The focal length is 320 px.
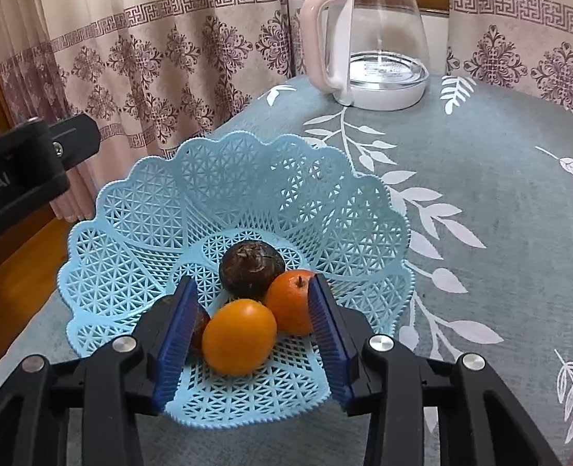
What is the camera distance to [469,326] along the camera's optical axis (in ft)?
0.59

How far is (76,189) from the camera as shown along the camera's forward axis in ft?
4.09

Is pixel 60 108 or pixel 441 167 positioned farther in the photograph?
pixel 60 108

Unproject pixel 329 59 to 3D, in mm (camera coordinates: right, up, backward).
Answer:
(60, 218, -362)

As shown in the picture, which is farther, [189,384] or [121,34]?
[121,34]

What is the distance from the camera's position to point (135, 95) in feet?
2.77

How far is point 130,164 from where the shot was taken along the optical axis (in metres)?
1.11

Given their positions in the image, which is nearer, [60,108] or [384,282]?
[384,282]

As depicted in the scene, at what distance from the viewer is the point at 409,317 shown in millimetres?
193

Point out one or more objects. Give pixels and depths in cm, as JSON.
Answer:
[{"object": "dark fruit", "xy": [251, 269], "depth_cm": 19.7}, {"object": "pink handle", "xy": [312, 37], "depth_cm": 31.1}, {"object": "light blue lattice basket", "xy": [131, 254], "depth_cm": 21.5}]

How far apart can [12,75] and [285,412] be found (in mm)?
1502

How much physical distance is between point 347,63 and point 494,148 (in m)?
0.21

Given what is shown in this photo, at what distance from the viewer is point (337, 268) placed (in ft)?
0.72

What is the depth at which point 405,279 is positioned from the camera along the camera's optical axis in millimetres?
160

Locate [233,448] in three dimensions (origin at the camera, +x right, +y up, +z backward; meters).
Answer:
(-0.025, -0.119, -0.144)

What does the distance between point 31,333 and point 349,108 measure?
0.44m

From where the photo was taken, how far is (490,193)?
0.26 m

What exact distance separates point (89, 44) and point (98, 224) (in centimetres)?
102.5
